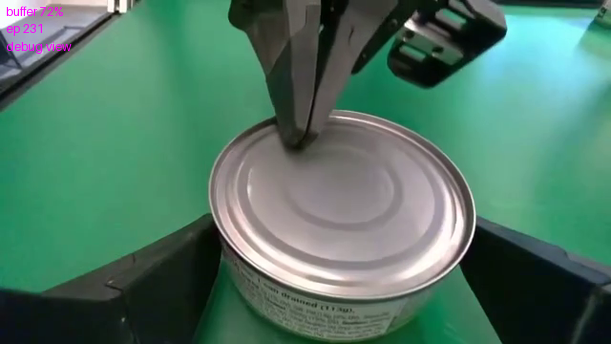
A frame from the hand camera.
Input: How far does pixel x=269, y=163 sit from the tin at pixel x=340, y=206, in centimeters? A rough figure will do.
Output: 3 centimeters
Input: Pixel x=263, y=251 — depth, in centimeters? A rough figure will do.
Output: 9 centimeters
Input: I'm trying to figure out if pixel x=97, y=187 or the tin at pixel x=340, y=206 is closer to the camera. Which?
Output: The tin at pixel x=340, y=206
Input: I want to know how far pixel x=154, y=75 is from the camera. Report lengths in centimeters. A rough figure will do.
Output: 22 centimeters
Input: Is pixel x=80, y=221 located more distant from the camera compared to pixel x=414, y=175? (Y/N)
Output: Y
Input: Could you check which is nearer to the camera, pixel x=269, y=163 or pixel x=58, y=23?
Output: Pixel x=269, y=163
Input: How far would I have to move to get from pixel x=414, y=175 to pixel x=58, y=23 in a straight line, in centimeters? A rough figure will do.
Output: 35 centimeters
